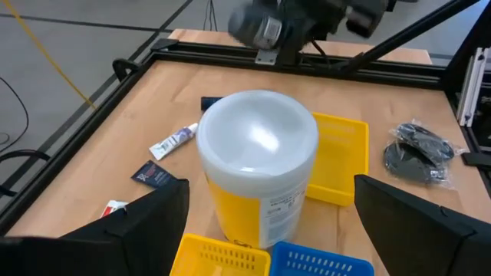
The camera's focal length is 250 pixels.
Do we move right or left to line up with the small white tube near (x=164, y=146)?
Left
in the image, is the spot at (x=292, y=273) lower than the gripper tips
Yes
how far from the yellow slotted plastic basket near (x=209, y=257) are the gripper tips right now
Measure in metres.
~0.268 metres
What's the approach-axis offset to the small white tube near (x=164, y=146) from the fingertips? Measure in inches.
~13.3 inches
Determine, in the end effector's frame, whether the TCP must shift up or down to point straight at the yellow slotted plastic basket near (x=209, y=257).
Down
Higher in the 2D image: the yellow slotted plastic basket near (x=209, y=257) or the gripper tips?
The gripper tips
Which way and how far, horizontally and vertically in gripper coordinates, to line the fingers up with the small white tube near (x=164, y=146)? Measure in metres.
0.167 metres left, 0.114 metres down
